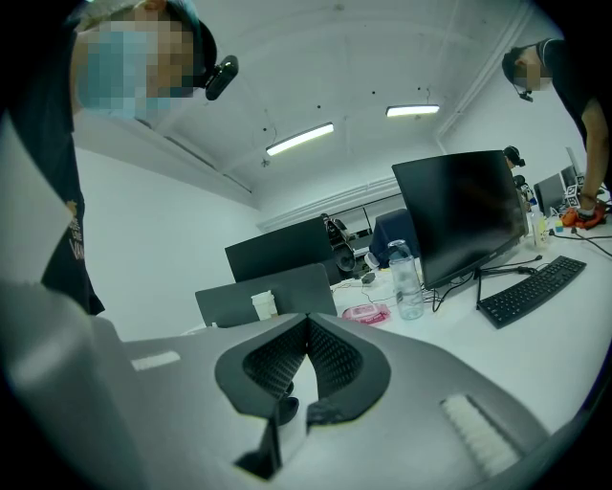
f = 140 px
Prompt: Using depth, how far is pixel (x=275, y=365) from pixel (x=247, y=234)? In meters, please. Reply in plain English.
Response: I'd say 3.17 metres.

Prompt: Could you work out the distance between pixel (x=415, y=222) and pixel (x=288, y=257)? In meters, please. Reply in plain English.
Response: Around 0.59 metres, point to point.

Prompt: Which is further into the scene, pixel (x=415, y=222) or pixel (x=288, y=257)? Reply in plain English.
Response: Looks like pixel (x=288, y=257).

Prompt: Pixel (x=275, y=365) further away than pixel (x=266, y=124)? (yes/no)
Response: no

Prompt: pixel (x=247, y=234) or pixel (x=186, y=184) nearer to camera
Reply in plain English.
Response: Pixel (x=186, y=184) is in front.

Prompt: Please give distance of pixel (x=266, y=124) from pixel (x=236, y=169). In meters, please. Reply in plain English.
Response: About 1.37 metres.

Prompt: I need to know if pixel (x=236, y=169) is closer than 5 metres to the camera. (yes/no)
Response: yes

